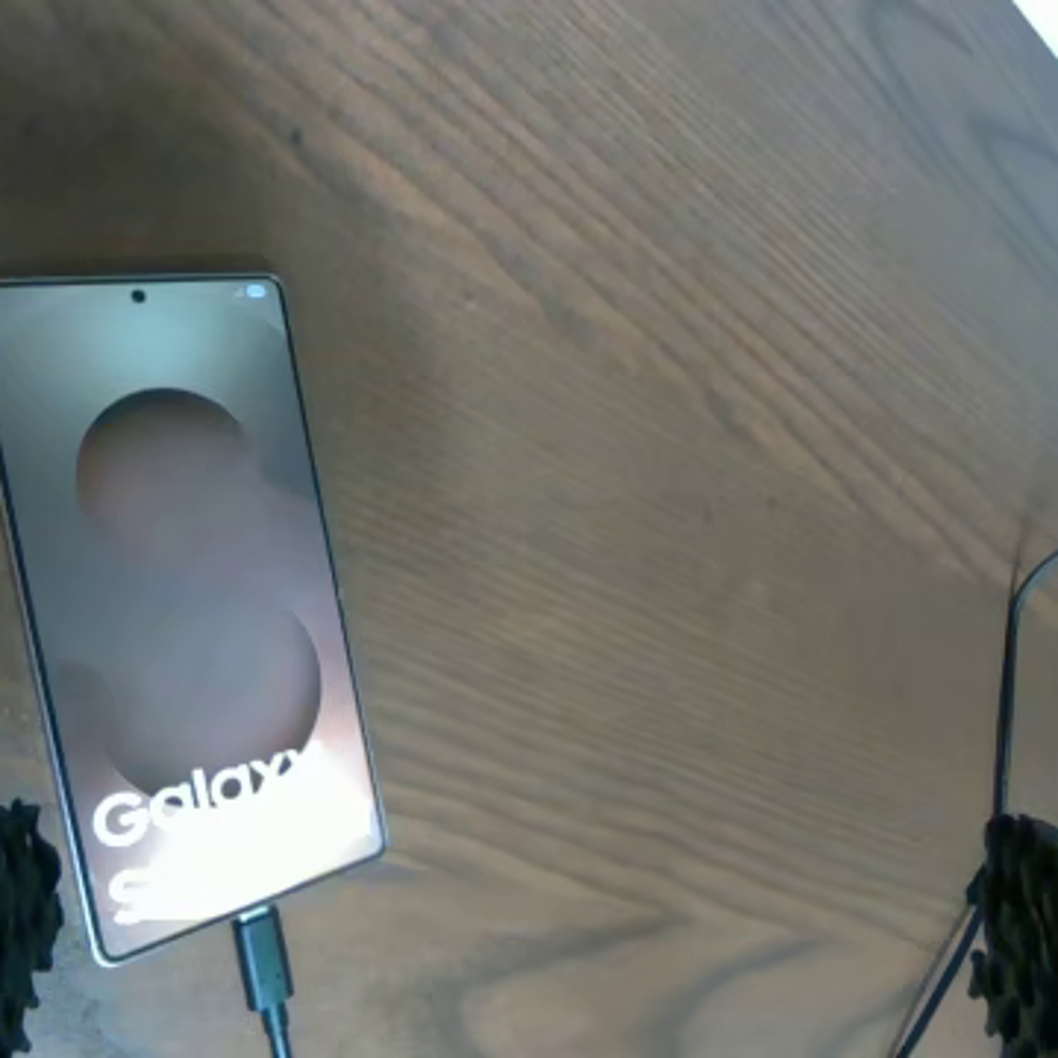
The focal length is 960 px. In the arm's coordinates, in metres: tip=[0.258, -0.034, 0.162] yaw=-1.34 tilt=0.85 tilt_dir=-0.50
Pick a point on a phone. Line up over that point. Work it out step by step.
Phone: pixel (136, 368)
Going straight down, the gripper lands at: (102, 745)
Offset right in the picture ≈ 0.001 m
Offset up in the picture ≈ 0.090 m
Picture right, in the arm's axes = (cos(yaw), sin(yaw)) = (cos(-1.34), sin(-1.34)) = (0.229, -0.973)
Picture up, in the arm's axes = (-sin(yaw), cos(yaw)) = (0.973, 0.229)
Move = offset right × picture right + offset up × picture up = 0.001 × (0.229, -0.973) + 0.090 × (0.973, 0.229) = (0.088, 0.020) m
Target = tip + move = (0.258, -0.034) + (0.088, 0.020) = (0.346, -0.014) m
Length of the move = √(0.088² + 0.020²) = 0.090 m
Lined up already (within 0.02 m)? 0.090 ≥ 0.02, so no
